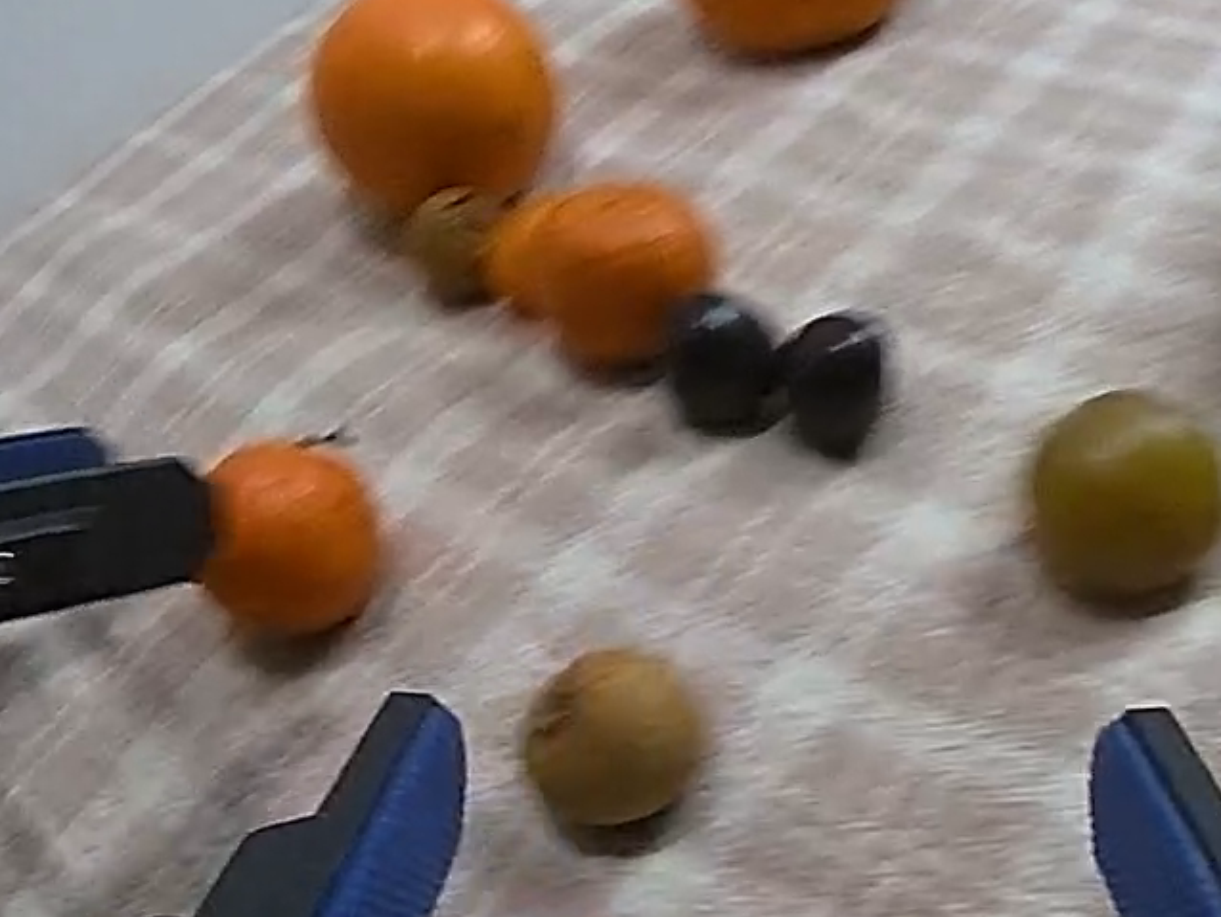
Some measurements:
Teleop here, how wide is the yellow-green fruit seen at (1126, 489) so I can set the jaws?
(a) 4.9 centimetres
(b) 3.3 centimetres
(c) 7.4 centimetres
b
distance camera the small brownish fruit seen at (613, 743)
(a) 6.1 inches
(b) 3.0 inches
a
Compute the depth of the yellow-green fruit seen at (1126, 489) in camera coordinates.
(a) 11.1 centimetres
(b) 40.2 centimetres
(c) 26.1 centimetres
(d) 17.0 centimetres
d
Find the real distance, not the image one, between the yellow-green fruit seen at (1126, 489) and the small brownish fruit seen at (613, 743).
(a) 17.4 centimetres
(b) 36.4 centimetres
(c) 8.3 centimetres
c
